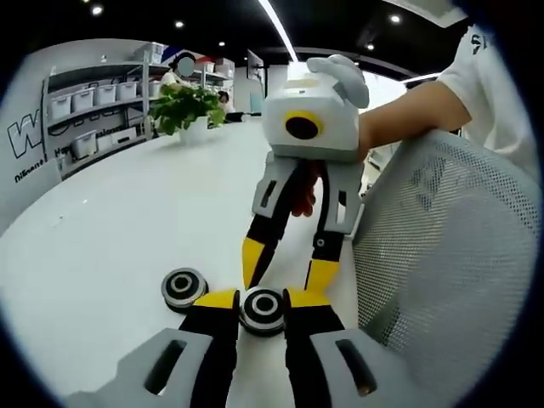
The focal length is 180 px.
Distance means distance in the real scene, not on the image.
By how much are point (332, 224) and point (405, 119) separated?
0.188 meters

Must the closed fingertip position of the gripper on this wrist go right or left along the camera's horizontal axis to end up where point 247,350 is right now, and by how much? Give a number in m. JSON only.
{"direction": "left", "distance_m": 0.020}

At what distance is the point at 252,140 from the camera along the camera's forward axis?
2.554 feet

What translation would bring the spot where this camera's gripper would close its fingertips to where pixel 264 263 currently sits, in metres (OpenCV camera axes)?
(-0.007, -0.009, 0.038)

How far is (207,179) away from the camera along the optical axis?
0.375 metres

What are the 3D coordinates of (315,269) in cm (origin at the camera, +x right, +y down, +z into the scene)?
(3.5, 4.8, 12.8)

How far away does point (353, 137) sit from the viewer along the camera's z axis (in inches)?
4.34

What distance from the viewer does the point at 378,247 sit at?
0.182 metres

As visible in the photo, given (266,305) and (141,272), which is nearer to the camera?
(266,305)

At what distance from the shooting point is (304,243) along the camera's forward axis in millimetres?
213

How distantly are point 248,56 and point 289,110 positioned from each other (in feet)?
6.823

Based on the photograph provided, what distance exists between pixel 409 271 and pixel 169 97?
3.073 ft

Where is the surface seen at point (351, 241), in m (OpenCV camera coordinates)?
(0.107, 0.045, 0.215)

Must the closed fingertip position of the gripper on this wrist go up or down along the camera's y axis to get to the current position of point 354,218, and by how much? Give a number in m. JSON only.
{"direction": "up", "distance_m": 0.050}

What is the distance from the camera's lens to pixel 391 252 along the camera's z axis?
159 mm

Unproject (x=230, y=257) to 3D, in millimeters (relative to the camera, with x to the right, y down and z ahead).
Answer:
(-42, 55, 188)

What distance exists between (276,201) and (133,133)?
271.2 cm

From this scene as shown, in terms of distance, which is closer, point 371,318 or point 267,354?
point 267,354

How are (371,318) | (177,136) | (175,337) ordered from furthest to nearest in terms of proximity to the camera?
(177,136), (371,318), (175,337)

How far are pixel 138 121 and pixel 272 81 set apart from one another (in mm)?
4236

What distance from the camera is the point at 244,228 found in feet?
0.773

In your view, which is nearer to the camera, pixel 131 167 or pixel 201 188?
pixel 201 188

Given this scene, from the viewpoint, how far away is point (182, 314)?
12.4cm

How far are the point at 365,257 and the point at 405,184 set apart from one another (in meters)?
0.105

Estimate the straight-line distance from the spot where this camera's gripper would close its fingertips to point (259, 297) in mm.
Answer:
22

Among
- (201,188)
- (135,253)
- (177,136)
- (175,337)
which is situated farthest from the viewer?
(177,136)

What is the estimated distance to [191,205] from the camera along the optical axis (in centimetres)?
28.1
